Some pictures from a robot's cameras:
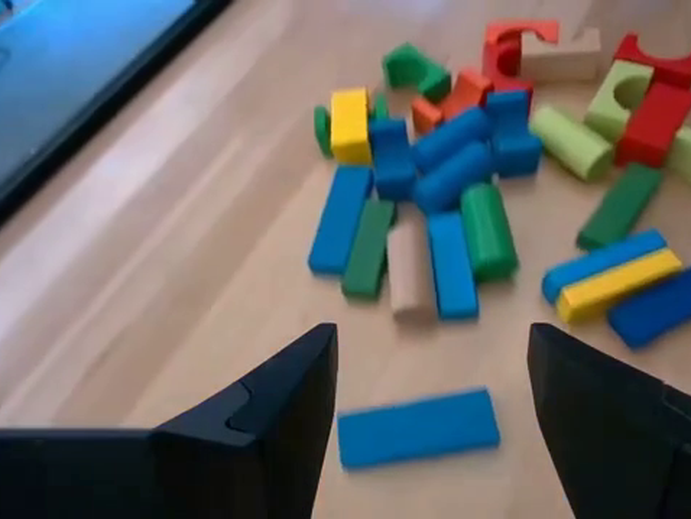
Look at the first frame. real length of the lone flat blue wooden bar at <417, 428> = 4 inches
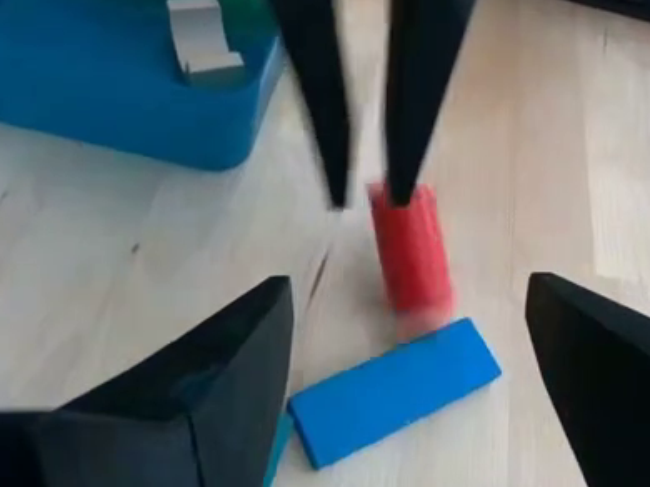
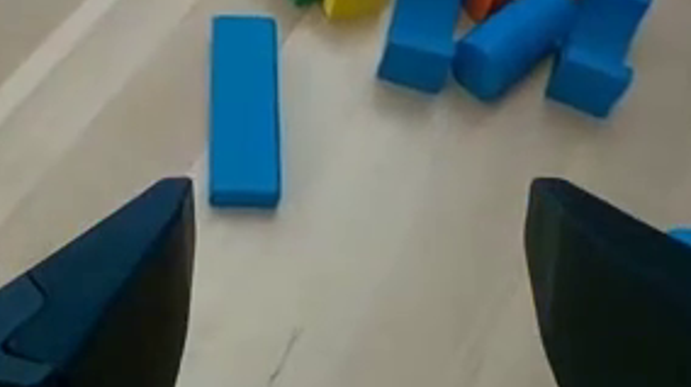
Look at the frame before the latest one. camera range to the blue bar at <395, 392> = 9 inches
